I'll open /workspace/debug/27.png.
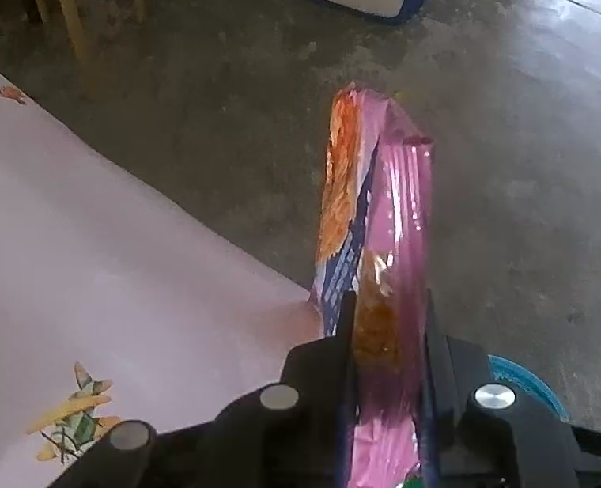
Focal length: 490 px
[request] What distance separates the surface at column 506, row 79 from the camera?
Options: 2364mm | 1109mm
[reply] 1109mm
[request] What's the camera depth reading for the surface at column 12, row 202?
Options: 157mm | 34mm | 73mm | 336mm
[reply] 336mm
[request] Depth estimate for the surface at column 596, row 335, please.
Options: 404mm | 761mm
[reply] 761mm
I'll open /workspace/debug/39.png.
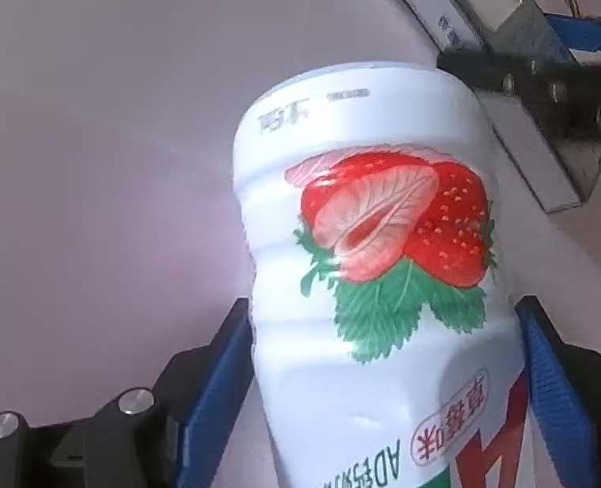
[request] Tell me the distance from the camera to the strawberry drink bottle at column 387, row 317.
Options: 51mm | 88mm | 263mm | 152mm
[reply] 88mm
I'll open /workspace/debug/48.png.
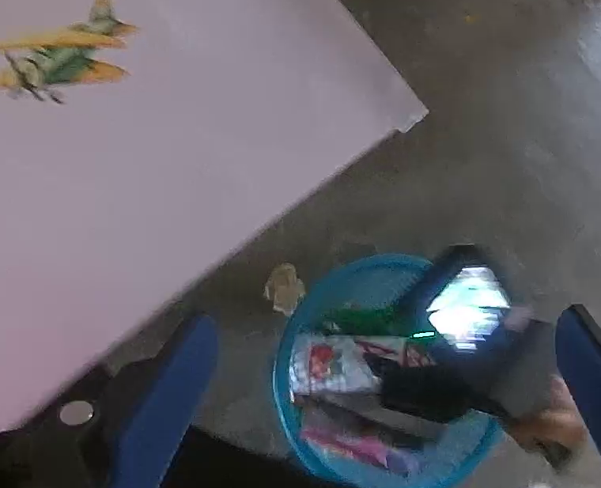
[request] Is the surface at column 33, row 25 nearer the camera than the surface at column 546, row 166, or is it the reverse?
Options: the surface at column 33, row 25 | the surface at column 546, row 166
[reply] the surface at column 33, row 25
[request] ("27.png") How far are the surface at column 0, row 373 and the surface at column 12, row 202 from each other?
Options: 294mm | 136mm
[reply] 136mm
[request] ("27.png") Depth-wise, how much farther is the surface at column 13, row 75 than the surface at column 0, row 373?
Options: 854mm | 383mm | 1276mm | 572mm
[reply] 854mm
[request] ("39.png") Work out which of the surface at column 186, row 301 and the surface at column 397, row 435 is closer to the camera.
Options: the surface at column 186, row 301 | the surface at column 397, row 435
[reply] the surface at column 397, row 435
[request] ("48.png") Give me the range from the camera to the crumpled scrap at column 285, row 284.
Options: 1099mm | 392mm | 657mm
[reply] 657mm
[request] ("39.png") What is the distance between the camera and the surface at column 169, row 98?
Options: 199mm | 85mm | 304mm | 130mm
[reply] 130mm
